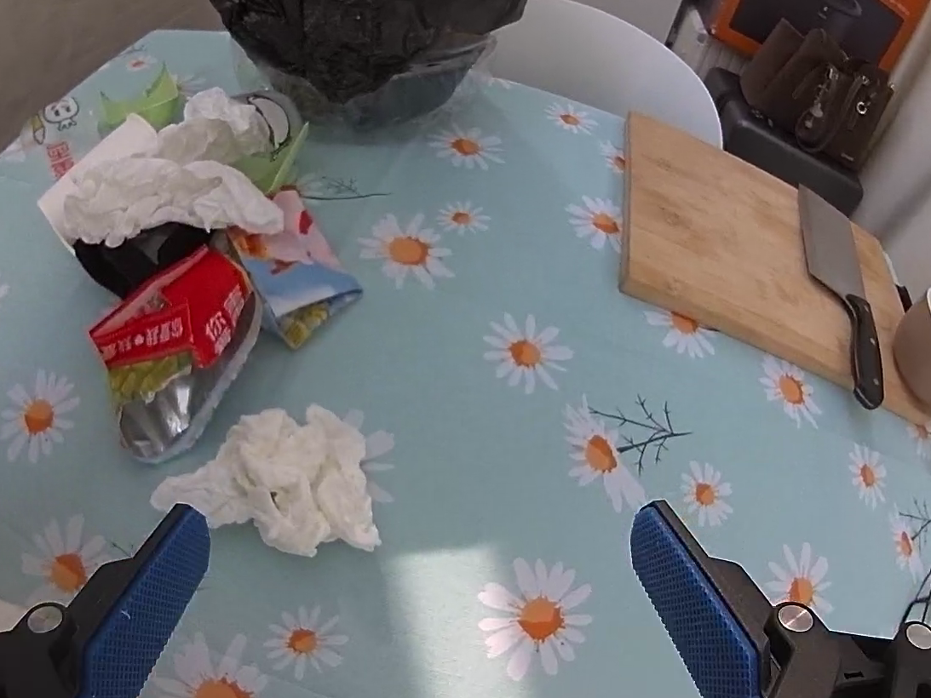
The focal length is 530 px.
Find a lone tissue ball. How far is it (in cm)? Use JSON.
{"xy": [296, 477], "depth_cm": 22.5}
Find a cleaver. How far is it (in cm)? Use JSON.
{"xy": [841, 282], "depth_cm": 36.1}
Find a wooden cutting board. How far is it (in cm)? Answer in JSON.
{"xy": [739, 248], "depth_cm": 37.0}
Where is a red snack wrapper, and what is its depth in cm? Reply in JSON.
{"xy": [177, 333], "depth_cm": 26.7}
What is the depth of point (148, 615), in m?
0.080
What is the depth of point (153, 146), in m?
0.277
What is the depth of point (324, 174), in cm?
38.1
